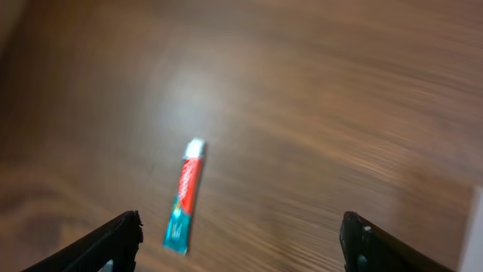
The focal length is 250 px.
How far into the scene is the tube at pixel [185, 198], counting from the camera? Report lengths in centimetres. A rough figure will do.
About 32 cm
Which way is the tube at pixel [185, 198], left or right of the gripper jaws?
Left
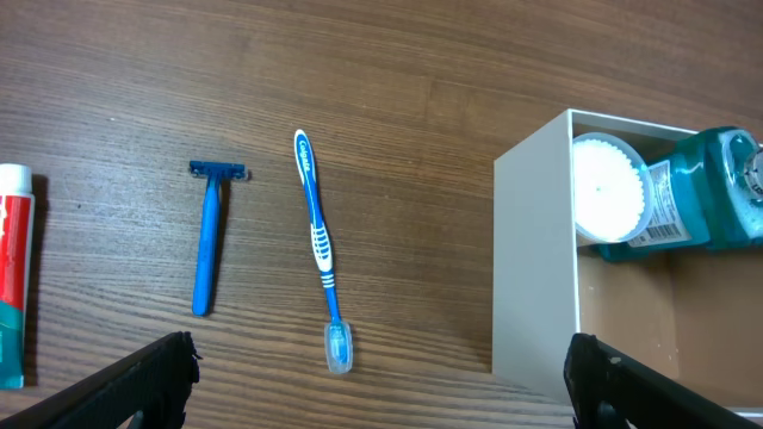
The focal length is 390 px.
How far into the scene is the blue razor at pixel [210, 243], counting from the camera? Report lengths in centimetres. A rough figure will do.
About 27 cm
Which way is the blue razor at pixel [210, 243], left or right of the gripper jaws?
Left
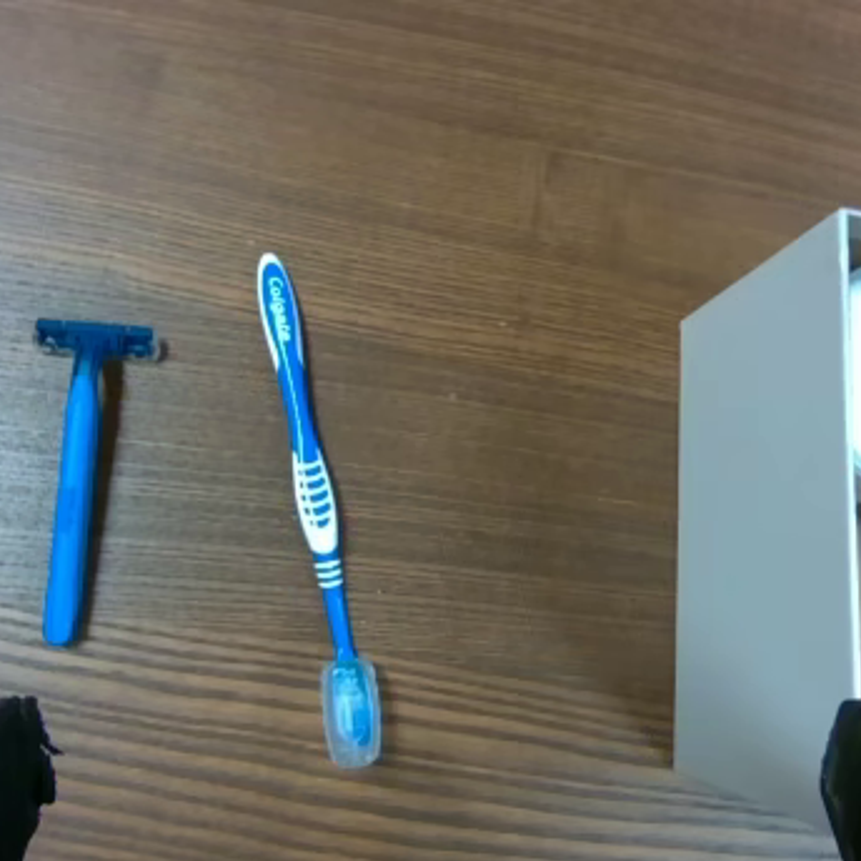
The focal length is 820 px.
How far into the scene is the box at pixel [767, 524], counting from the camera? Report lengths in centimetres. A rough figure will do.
About 26 cm
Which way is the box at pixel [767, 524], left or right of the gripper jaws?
Right
